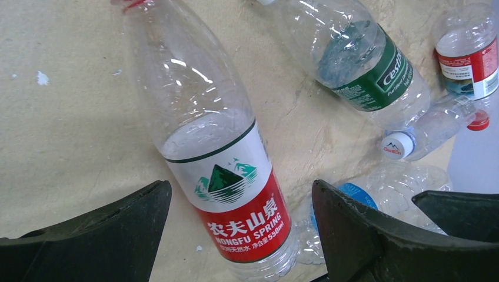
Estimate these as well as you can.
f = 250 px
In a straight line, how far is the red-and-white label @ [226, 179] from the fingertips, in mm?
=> 10mm
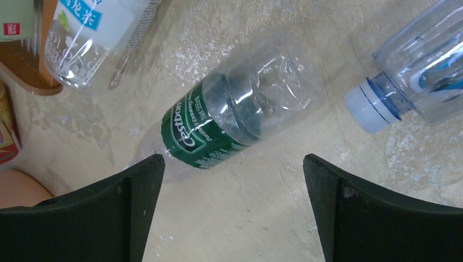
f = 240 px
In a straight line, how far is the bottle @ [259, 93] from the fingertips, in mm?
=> 45mm
